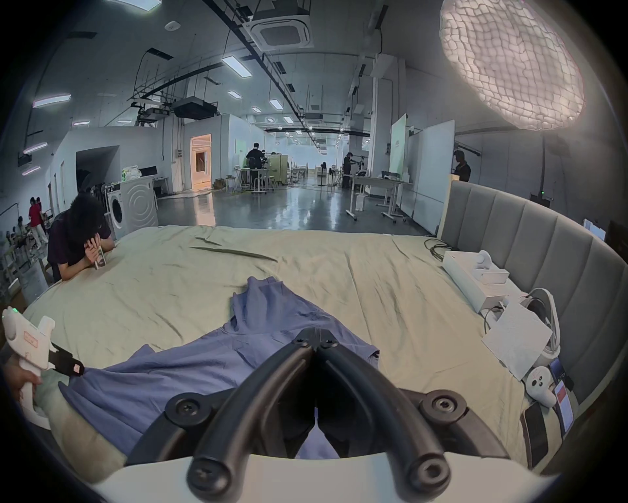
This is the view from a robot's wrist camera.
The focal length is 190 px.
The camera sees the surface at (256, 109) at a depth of 577 cm.
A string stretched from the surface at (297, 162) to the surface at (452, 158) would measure 561 cm.
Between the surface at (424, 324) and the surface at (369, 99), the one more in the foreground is the surface at (424, 324).
